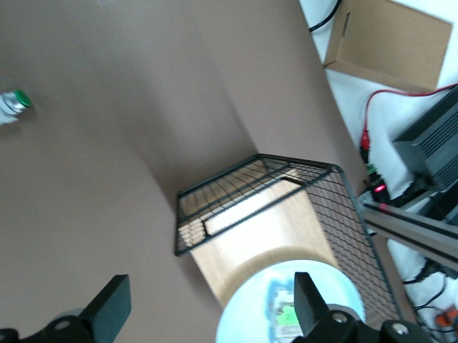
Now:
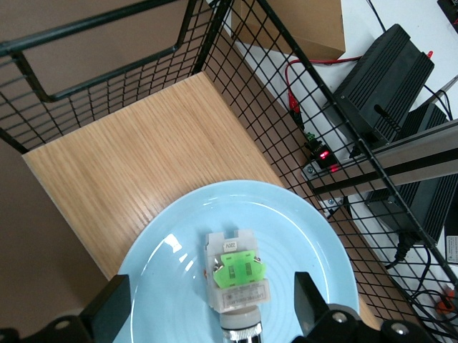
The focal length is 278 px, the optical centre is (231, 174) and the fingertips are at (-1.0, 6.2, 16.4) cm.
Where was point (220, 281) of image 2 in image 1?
[281, 321]
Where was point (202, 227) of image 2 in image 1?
[274, 278]
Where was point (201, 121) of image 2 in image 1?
[287, 208]
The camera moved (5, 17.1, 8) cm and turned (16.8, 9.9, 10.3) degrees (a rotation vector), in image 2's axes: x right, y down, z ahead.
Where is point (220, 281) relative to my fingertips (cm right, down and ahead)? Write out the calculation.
Same point in image 1: (281, 321)
Lens distortion: small
With the camera's turn undone = (281, 321) rotated by (-16.8, -9.9, -10.3) degrees = (277, 431)
Disparity in y = 431 - 281 = 150 px
Pixels from centre = 431 - 174 = 257 px
Depth = (focal length · move down - pixels from centre · move ahead) / disparity = (278 · 17.1 - 257 · 8) / 150 = (4753.8 - 2056) / 150 = 2697.8 / 150 = 18.0 cm
Right of the camera = (x - centre x) · depth / focal length = (220 - 231) · 18.0 / 278 = -0.7 cm
Down from the camera = (y - centre y) · depth / focal length = (281 - 174) · 18.0 / 278 = 6.9 cm
From the fingertips = (right, down, depth) - fingertips = (-0.7, 6.9, 18.0) - (-1.0, 6.2, 16.4) = (0.3, 0.7, 1.6) cm
Between the fingers? maybe
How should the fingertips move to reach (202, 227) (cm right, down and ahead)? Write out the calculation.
Same point in image 1: (274, 278)
Lens distortion: small
With the camera's turn undone = (274, 278) rotated by (-16.8, -9.9, -10.3) degrees = (257, 375)
Disparity in y = 375 - 227 = 148 px
Pixels from centre = 375 - 174 = 201 px
Depth = (focal length · move down - pixels from centre · move ahead) / disparity = (278 · 17.1 - 201 · 8) / 148 = (4753.8 - 1608) / 148 = 3145.8 / 148 = 21.3 cm
Right of the camera = (x - centre x) · depth / focal length = (202 - 231) · 21.3 / 278 = -2.2 cm
Down from the camera = (y - centre y) · depth / focal length = (227 - 174) · 21.3 / 278 = 4.1 cm
From the fingertips = (right, down, depth) - fingertips = (-2.2, 4.1, 21.3) - (-1.0, 6.2, 16.4) = (-1.2, -2.1, 4.9) cm
Between the fingers? no
